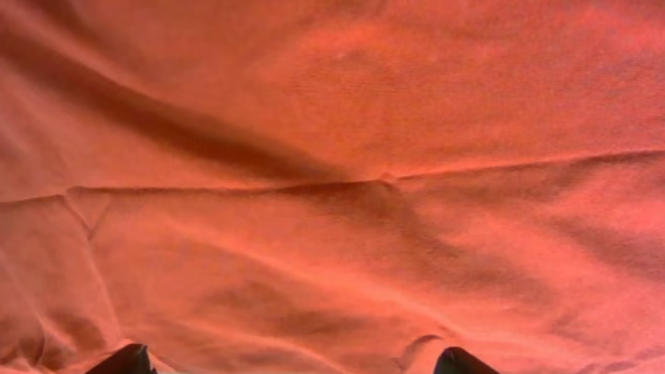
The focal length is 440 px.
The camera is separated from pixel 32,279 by 26.0 centimetres.
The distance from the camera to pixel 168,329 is 25.4 centimetres.
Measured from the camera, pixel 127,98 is 19.7 centimetres away.
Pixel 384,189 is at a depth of 20.0 centimetres.
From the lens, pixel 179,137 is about 20.0 centimetres away.
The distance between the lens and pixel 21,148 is 22.7 centimetres.
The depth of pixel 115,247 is 23.9 centimetres.
